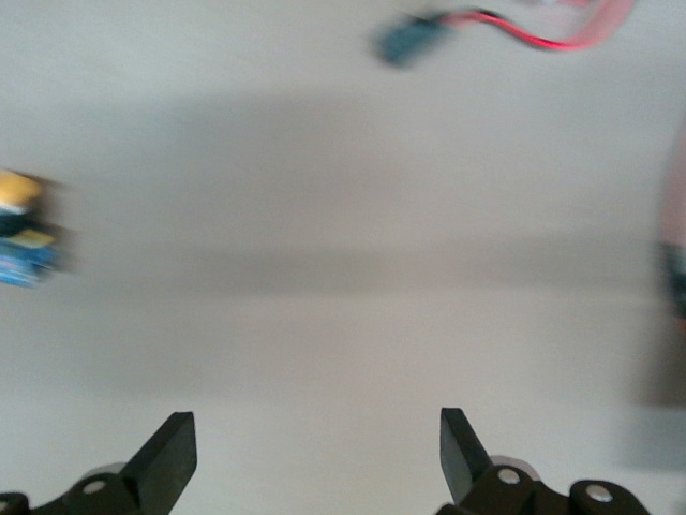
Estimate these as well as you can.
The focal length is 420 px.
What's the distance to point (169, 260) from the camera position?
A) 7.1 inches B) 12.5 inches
B
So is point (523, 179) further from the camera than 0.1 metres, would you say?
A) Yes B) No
A
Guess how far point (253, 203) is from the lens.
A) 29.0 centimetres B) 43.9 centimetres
A
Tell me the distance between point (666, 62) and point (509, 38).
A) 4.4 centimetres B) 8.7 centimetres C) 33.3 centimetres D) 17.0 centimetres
B
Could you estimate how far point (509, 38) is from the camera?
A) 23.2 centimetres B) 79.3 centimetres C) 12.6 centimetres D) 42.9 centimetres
A
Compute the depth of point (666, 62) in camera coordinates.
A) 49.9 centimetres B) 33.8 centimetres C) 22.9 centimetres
C
